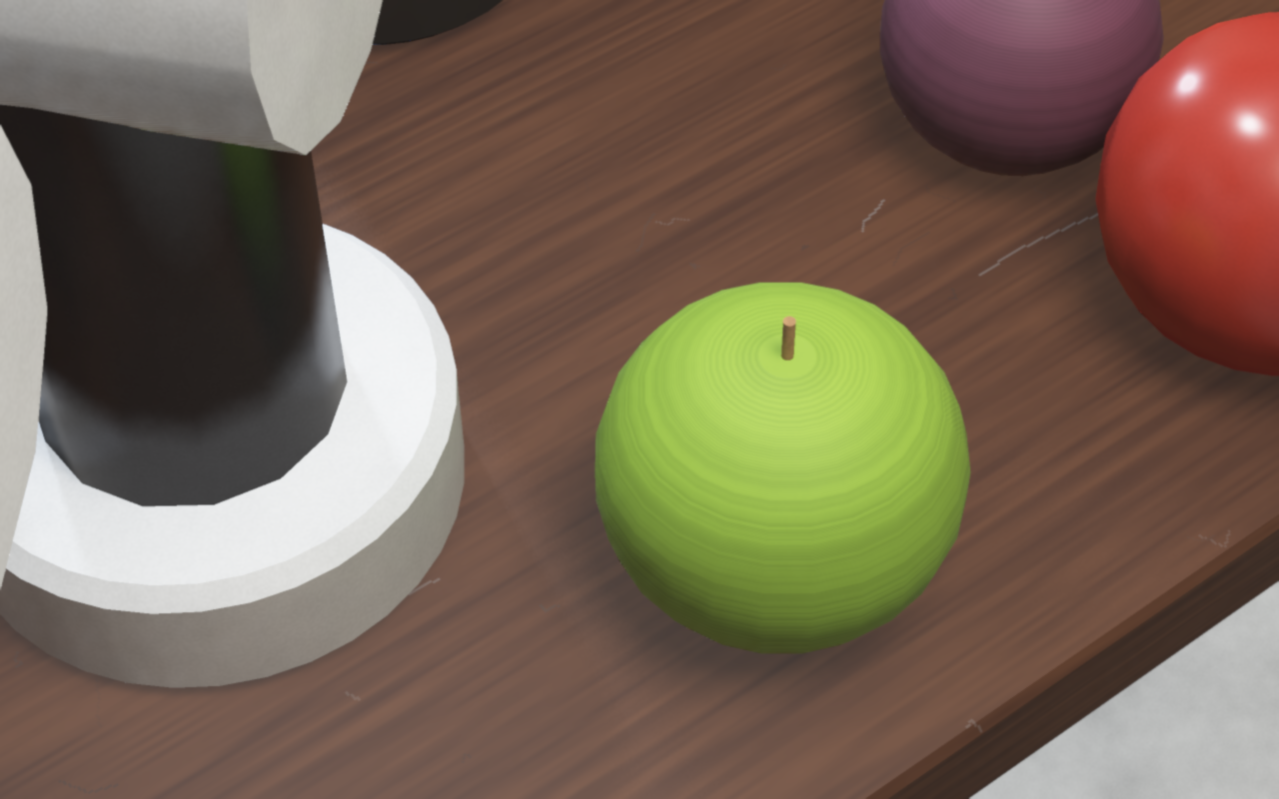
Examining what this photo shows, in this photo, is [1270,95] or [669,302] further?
[669,302]

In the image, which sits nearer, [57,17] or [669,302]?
[57,17]

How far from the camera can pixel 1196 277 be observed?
0.521m

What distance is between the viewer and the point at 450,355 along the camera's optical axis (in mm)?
527

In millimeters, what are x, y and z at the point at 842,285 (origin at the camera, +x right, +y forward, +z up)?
(48, 581, 27)

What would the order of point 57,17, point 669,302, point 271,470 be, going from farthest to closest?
point 669,302 → point 271,470 → point 57,17

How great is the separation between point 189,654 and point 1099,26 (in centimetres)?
24.5

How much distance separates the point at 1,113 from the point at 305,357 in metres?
0.091

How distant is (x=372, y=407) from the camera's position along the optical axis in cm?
51.3

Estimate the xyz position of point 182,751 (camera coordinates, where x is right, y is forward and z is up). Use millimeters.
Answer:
(-93, 502, -72)

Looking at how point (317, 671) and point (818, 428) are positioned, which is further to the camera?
point (317, 671)

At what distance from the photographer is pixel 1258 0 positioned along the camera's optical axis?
643 millimetres

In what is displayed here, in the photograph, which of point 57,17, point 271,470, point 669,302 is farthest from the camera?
point 669,302

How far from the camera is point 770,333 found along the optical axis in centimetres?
47.9

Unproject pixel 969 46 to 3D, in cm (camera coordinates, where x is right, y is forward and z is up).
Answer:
(7.5, 55.7, 8.0)

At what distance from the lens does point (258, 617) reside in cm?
49.2

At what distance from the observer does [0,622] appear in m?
0.522

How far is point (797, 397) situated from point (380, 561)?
3.77 inches

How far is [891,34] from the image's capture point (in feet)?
1.890

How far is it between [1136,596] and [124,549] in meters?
0.212

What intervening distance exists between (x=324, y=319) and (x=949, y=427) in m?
0.126

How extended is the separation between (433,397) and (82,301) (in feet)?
0.294

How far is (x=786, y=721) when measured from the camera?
0.505 metres
